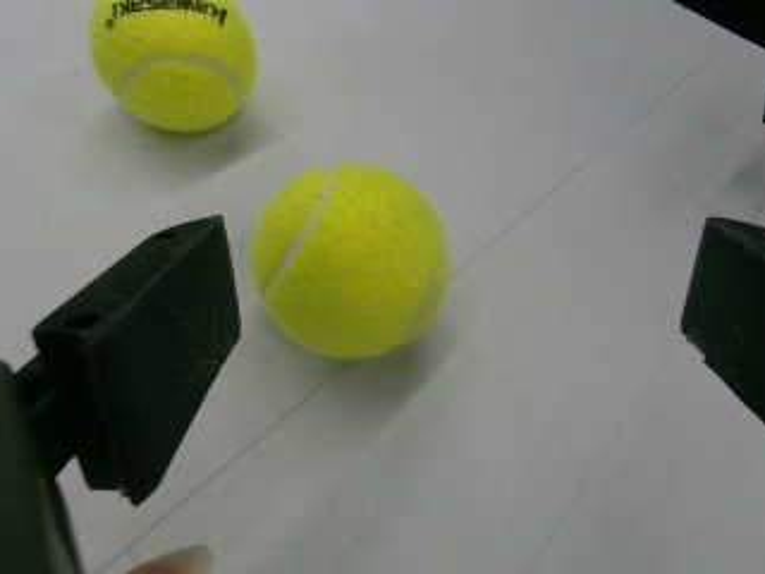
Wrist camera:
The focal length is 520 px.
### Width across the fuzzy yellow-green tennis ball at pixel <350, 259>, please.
6.1 cm

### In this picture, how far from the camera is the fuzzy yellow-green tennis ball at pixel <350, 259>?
15.0 cm

